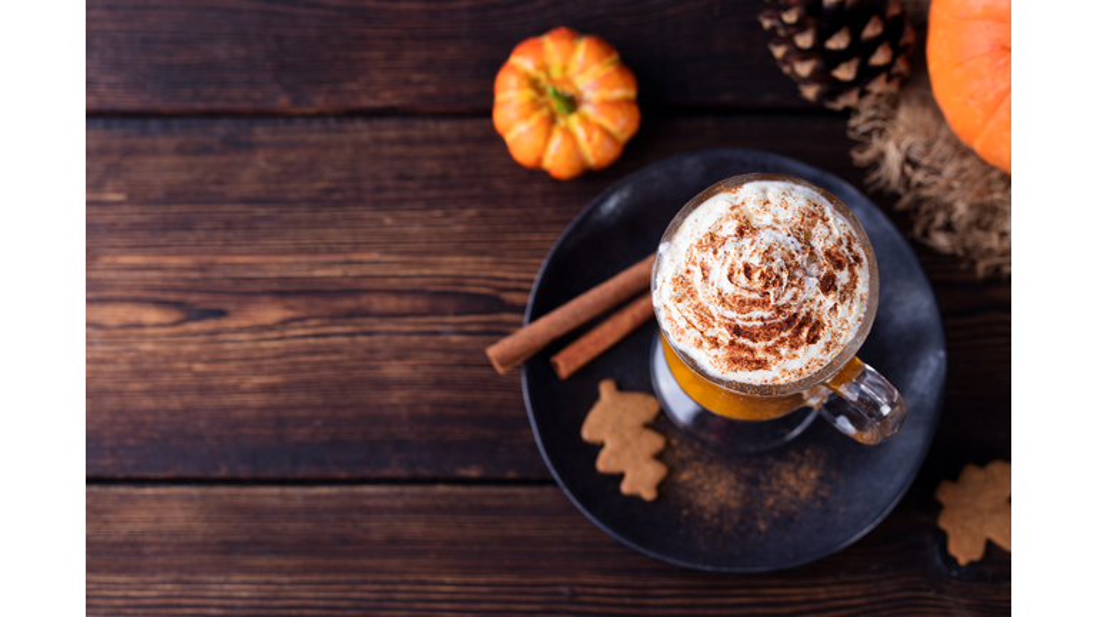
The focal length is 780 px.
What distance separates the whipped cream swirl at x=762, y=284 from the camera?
27.2 cm
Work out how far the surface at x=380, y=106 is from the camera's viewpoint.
39.8 cm
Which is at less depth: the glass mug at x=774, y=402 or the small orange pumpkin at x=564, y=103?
The glass mug
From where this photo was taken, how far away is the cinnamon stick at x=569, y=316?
35.9 cm
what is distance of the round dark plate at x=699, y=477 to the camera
36.1 cm
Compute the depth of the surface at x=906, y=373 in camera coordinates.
35.2 cm
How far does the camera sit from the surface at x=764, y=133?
38.8 cm
